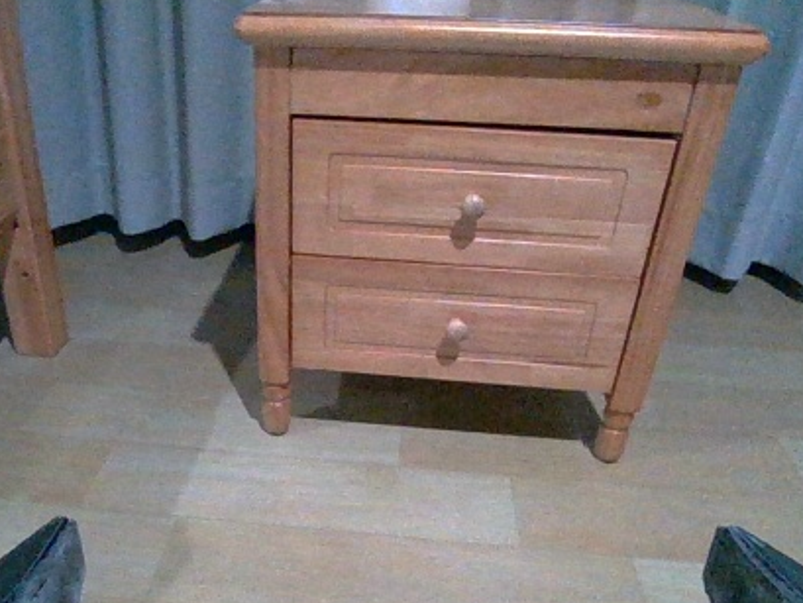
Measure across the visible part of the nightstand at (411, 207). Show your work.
Real span ≈ 43.0 cm
Opposite edges: (257, 195), (692, 231)
Span in pixels = √((692 − 257)² + (231 − 195)²) = 436 px
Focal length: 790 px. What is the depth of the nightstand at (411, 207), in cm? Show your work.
Depth = focal length × real span / span in pixels = 790 × 43.0 / 436 = 77.9 cm
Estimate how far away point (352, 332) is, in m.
0.863
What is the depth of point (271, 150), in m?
0.767
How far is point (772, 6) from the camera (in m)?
1.070
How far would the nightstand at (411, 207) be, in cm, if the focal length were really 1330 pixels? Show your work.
Depth = focal length × real span / span in pixels = 1330 × 43.0 / 436 = 131.2 cm
